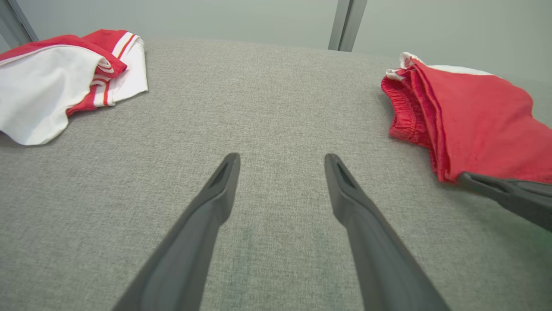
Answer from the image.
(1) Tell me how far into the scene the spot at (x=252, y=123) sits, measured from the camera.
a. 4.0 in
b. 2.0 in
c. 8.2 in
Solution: c
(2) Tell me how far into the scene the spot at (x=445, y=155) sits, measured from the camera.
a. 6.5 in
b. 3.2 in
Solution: a
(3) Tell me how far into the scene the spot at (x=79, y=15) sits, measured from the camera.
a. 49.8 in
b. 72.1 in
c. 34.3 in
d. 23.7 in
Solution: d
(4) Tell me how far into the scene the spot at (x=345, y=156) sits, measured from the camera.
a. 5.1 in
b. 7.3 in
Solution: b
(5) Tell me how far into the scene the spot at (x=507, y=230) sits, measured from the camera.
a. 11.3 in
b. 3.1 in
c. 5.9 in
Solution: c
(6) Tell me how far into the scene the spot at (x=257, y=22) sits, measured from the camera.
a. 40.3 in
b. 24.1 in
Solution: b
